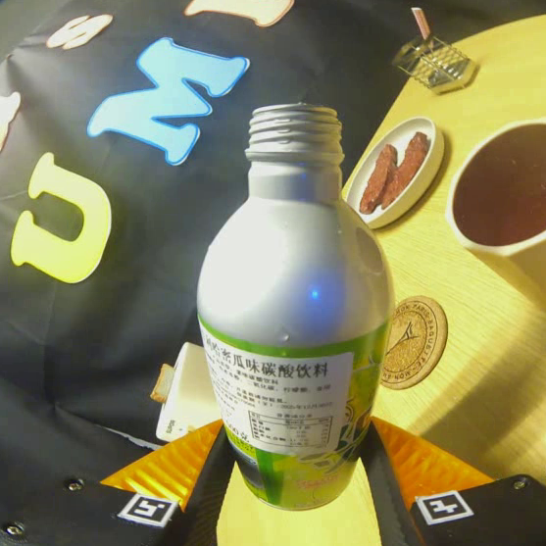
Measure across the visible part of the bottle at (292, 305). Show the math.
Actual size ≈ 5.4 cm
Endpoints: (198, 289), (388, 322)
Size in pixels = √((388 - 198)² + (322 - 289)²) = 193 px
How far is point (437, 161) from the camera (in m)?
0.32
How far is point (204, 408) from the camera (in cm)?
39.0
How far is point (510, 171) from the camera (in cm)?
13.5
